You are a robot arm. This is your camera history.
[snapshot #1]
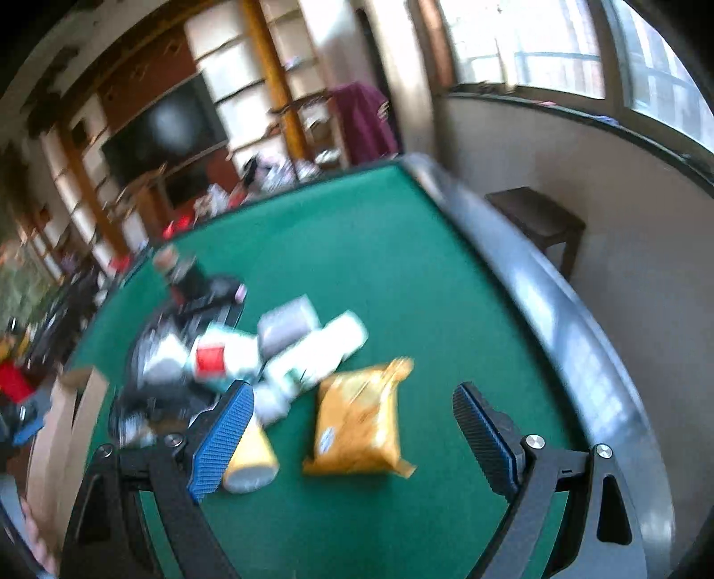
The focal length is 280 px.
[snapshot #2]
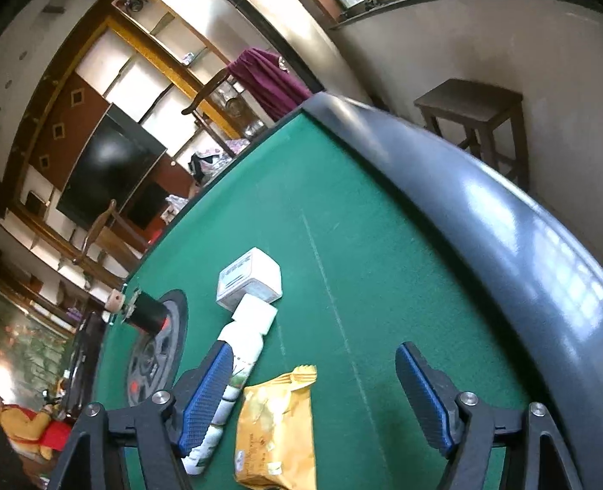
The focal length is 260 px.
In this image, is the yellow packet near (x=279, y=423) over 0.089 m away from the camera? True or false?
True.
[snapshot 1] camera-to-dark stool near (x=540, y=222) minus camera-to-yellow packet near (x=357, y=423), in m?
0.609
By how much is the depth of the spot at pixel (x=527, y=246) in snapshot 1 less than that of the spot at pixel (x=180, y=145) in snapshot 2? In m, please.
1.727
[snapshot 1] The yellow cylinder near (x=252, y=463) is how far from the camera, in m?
0.148
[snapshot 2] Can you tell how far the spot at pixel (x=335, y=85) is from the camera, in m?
1.563
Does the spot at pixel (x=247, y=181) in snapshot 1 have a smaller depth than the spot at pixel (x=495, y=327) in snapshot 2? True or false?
False.
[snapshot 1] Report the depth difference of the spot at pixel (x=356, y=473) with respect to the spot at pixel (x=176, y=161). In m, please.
-1.537
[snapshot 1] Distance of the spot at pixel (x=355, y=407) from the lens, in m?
0.175
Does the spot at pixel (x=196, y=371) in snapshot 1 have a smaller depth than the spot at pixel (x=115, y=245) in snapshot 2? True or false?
True.
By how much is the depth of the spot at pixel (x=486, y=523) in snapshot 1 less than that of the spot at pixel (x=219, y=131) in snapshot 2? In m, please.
1.862
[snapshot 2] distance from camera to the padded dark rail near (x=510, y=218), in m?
0.123
